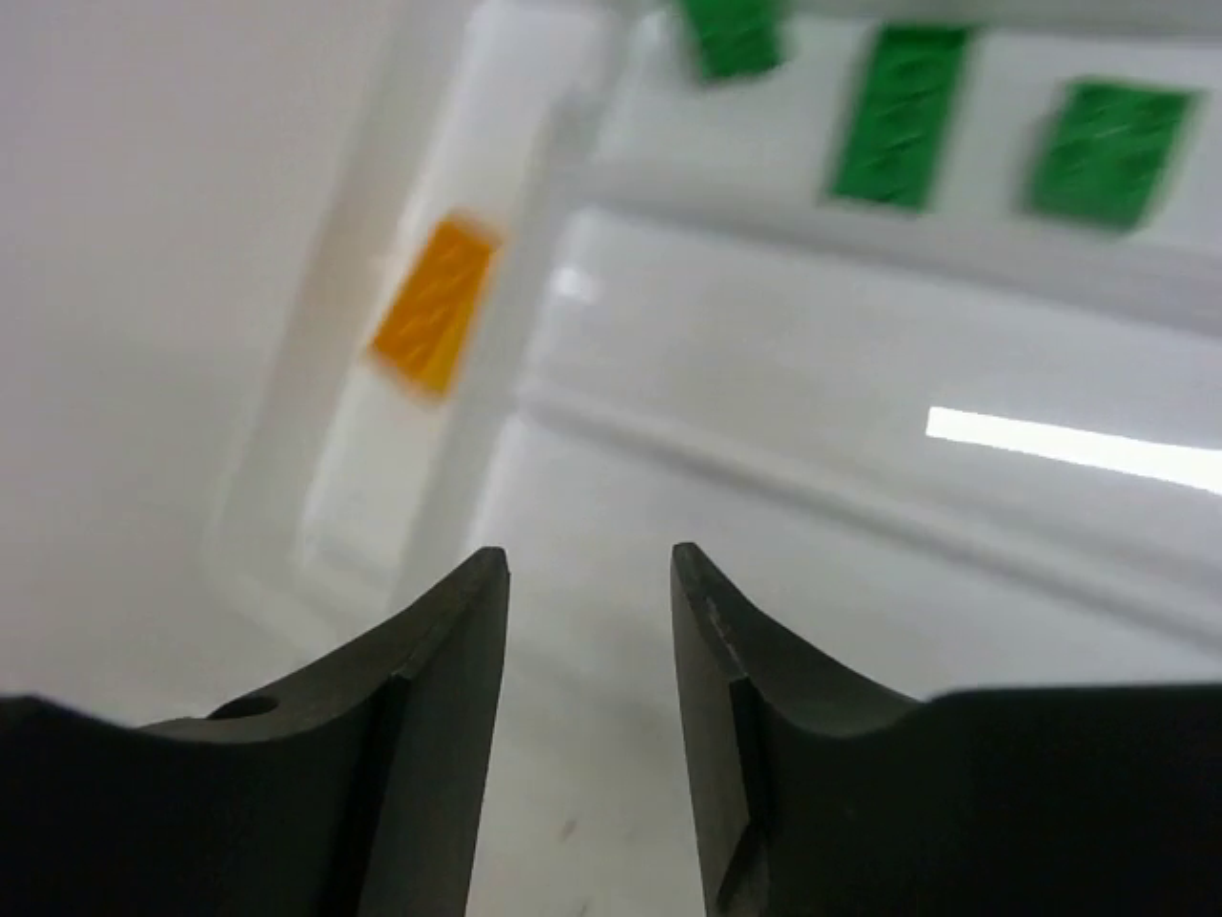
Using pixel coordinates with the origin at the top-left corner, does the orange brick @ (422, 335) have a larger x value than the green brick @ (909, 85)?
No.
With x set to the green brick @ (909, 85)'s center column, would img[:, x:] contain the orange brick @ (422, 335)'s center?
No.
